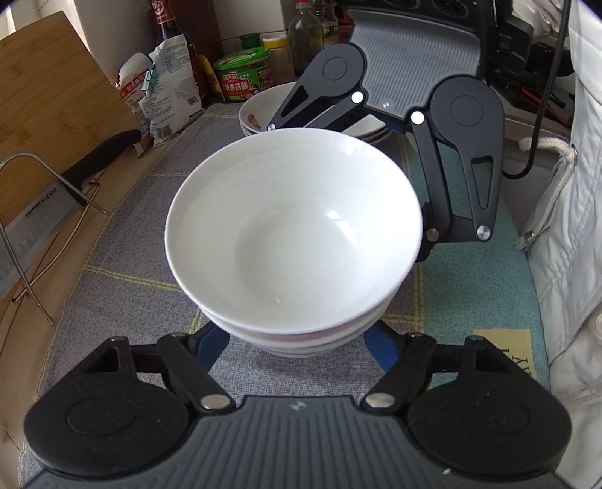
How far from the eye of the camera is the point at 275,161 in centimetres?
14.6

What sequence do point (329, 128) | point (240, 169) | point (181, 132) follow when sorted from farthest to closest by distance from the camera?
point (181, 132), point (329, 128), point (240, 169)

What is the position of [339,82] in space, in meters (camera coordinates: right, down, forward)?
(0.026, -0.106, 0.151)

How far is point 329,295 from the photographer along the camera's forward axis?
5.33 inches

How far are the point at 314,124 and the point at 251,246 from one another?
8.9 centimetres

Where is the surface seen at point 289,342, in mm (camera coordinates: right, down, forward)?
(-3, 32, 96)

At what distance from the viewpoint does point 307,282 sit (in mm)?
141

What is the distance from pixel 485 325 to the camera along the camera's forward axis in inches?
6.54

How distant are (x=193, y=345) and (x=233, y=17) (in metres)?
0.63

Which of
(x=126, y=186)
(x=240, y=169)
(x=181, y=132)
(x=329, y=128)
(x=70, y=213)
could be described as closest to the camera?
(x=240, y=169)

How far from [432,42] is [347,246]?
0.13 metres

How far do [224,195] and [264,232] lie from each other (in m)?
0.03

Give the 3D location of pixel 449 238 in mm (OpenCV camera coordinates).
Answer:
(80, -8, 133)

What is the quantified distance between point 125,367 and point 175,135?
42.2 centimetres

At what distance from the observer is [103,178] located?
357 mm

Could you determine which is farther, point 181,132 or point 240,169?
point 181,132

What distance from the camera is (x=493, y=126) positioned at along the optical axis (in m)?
0.10

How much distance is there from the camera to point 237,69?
1.287ft

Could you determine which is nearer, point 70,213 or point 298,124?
point 298,124

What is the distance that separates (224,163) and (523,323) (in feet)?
0.78

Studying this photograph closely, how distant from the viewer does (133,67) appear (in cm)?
33.0

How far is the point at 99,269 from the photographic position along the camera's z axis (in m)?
0.24

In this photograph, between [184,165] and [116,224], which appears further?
[184,165]
